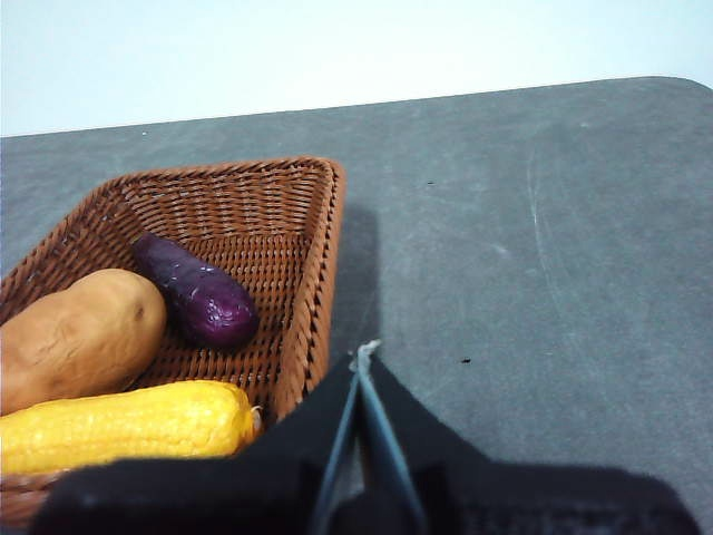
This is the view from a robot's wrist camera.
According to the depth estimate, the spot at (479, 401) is 265 millimeters from the camera.
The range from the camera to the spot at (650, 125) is 545 millimeters.
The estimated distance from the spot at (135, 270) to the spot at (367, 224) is 184 millimeters.
